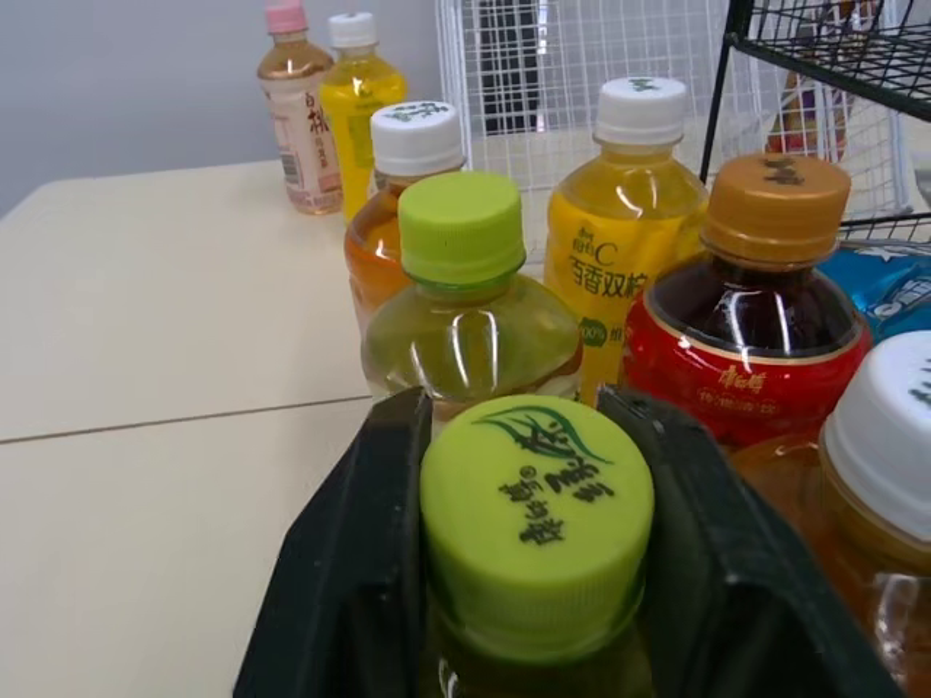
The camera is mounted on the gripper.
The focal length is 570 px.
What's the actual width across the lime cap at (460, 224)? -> 1.1 inches
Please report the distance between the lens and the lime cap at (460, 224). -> 4.7 inches
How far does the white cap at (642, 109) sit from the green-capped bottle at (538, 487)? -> 6.1 inches
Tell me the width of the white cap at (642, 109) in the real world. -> 1.1 inches
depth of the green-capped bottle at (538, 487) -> 2.8 inches
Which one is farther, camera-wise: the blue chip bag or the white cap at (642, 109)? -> the blue chip bag
